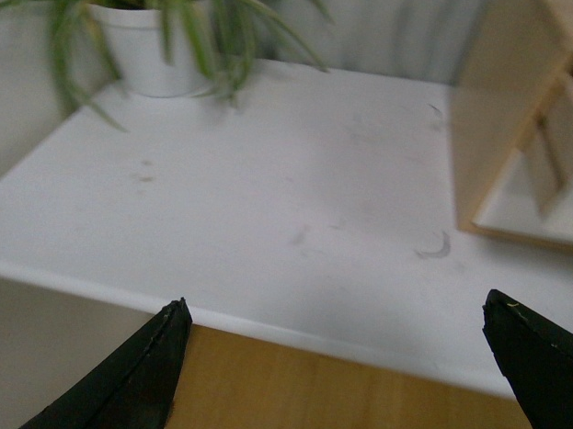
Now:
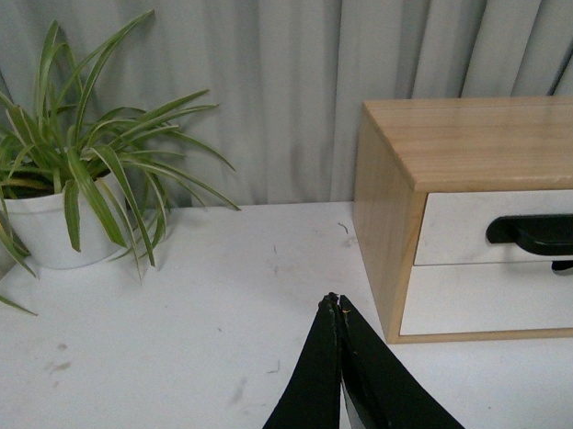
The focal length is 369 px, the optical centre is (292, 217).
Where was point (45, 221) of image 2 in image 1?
[139, 40]
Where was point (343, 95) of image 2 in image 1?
out of view
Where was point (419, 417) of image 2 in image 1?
on the gripper
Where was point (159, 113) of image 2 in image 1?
out of view
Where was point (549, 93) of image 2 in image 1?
out of view
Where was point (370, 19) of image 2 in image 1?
out of view
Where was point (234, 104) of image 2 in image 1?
out of view
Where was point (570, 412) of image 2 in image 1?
out of view
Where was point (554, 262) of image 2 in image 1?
out of view
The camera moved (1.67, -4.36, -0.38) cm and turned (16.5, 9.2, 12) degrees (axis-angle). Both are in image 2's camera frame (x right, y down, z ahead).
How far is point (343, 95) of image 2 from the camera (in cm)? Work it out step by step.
Same point in image 1: out of view, so can't triangulate
Estimated depth ≈ 55.5 cm
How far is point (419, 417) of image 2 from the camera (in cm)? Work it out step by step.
Same point in image 1: it moves with the camera, so can't triangulate
Estimated depth ≈ 6.0 cm
